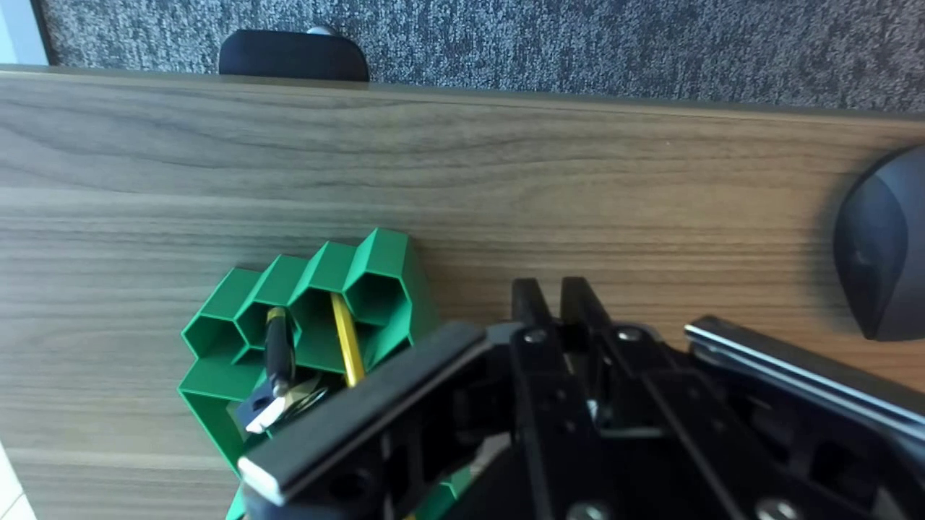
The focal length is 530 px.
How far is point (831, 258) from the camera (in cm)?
25.5
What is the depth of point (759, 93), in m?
0.928
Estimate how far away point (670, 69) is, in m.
0.909
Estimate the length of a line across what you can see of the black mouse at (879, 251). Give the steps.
Physical size ≈ 8.3 cm
Edges: (879, 163), (879, 340)
Size in pixels = 340 - 163 = 177 px
